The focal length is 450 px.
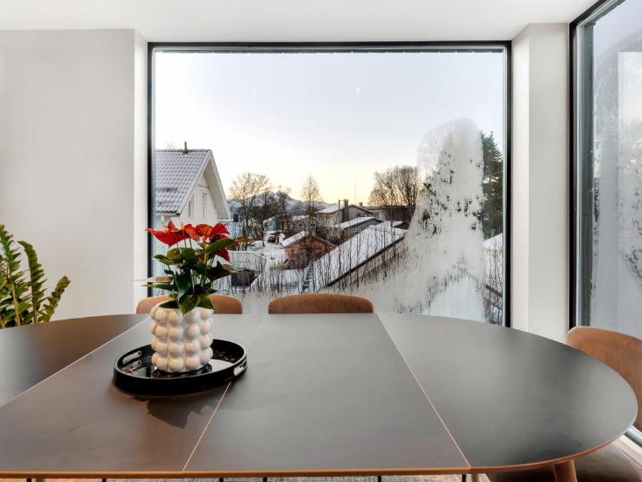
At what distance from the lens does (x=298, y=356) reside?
1.44 m

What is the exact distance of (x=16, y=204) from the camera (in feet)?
10.5

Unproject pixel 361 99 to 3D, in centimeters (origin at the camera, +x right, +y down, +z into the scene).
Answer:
(32, -112, 354)

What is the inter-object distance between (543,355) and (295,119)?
2.66m

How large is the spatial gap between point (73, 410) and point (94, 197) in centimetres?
253

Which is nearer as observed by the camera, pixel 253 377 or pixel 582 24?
pixel 253 377

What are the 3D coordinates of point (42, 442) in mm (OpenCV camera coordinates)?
(-540, 389, 879)

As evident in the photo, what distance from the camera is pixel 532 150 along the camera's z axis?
3.14 metres

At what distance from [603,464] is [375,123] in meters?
2.75

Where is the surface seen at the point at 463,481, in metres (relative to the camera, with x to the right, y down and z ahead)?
(0.50, 0.84, 1.60)

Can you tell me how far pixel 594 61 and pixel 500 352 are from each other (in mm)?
2415

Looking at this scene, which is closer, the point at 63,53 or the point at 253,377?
the point at 253,377

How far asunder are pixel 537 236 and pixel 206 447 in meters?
2.90

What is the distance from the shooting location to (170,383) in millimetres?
1131

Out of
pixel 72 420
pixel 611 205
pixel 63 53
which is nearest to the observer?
pixel 72 420

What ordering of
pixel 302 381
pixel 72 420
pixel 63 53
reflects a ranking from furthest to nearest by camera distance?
1. pixel 63 53
2. pixel 302 381
3. pixel 72 420

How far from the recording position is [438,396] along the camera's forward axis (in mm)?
1101

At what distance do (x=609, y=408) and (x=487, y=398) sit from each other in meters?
0.26

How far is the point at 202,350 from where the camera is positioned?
126 cm

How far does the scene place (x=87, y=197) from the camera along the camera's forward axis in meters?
3.20

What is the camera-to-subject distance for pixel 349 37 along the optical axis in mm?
3344

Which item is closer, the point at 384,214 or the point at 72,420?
the point at 72,420

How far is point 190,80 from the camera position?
3527 millimetres
